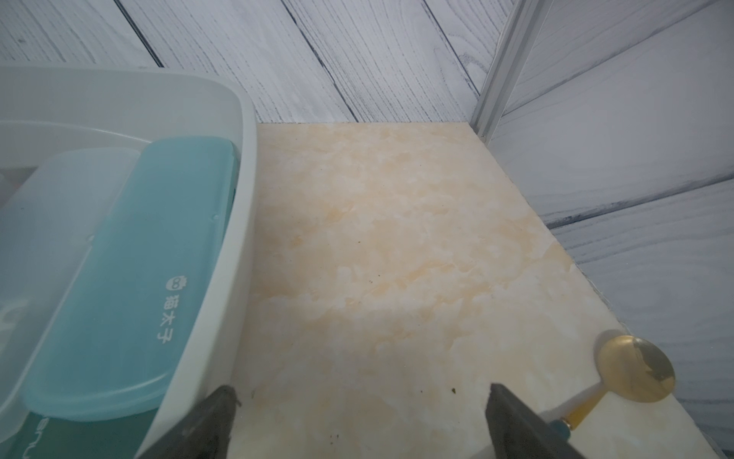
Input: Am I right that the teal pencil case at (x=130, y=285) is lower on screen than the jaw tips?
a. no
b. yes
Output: a.
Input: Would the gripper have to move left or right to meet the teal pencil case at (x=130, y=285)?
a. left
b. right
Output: a.
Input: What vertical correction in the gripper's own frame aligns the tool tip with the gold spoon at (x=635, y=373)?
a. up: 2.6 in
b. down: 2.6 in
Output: b.
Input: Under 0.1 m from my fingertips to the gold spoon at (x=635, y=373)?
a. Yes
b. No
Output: b.
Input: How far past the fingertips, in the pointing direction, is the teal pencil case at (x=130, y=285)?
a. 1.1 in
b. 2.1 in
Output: b.
